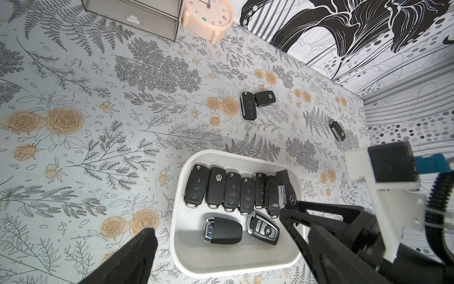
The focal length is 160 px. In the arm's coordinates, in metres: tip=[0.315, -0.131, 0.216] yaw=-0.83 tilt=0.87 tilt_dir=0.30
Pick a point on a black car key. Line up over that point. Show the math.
Black car key: at (197, 181)
Where the gripper would land: (174, 208)
Offset right in the image ~ 0.031 m
Offset up in the image ~ 0.042 m
Image right, in the arm's axes = (cos(yaw), sin(yaw)) = (cos(-0.83), sin(-0.83)) = (0.675, -0.738)
Image up, in the arm's axes = (-sin(yaw), cos(yaw)) = (0.738, 0.675)
Move = offset right * image right + offset up * image up = 0.031 * (0.675, -0.738) + 0.042 * (0.738, 0.675) = (0.052, 0.005) m
Goal = tip + move = (0.315, -0.131) + (0.052, 0.005) = (0.367, -0.126) m
Length of the move = sqrt(0.052**2 + 0.005**2) = 0.052 m
Already lined up (within 0.02 m)? 0.052 >= 0.02, so no
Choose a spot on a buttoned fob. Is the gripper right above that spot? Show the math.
Buttoned fob: at (248, 184)
Where the gripper would land: (174, 208)
Offset right in the image ~ 0.137 m
Offset up in the image ~ 0.040 m
Image right, in the arm's axes = (cos(yaw), sin(yaw)) = (cos(-0.83), sin(-0.83)) = (0.675, -0.738)
Image up, in the arm's axes = (-sin(yaw), cos(yaw)) = (0.738, 0.675)
Move = offset right * image right + offset up * image up = 0.137 * (0.675, -0.738) + 0.040 * (0.738, 0.675) = (0.122, -0.074) m
Goal = tip + move = (0.315, -0.131) + (0.122, -0.074) = (0.437, -0.205) m
Length of the move = sqrt(0.122**2 + (-0.074)**2) = 0.143 m
Lined up (within 0.02 m)? 0.143 >= 0.02, so no
